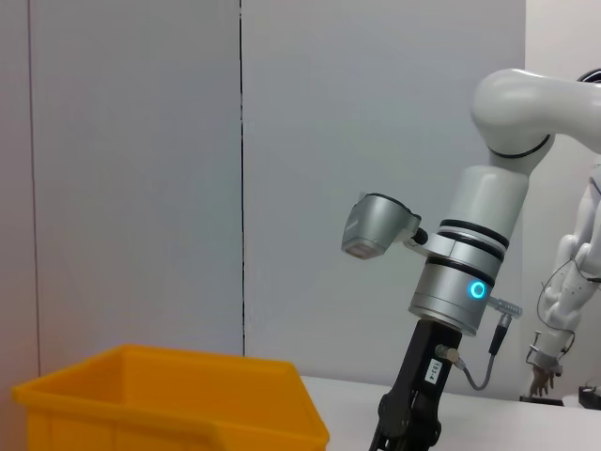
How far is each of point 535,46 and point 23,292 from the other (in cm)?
240.9

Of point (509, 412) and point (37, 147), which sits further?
point (509, 412)

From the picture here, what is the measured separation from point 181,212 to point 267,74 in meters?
0.27

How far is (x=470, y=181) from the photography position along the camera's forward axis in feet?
1.76

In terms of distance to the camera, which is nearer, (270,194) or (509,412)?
(509,412)

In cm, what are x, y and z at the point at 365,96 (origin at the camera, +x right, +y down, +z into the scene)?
(10.2, -18.7, 81.2)

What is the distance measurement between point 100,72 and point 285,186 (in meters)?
0.34

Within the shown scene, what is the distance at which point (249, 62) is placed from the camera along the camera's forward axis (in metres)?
0.86

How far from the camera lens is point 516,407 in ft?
2.37

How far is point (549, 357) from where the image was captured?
188.1cm

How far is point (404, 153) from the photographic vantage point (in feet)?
2.62

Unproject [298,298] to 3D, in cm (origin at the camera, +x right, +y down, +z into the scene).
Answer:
(0.6, 10.6, 86.3)

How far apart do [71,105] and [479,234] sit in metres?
0.40

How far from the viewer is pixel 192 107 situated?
747mm

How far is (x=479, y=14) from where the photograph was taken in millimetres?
757

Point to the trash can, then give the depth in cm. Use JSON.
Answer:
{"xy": [169, 399], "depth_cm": 55.0}

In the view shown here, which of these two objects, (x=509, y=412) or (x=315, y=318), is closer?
(x=509, y=412)

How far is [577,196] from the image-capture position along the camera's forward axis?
2.30 m
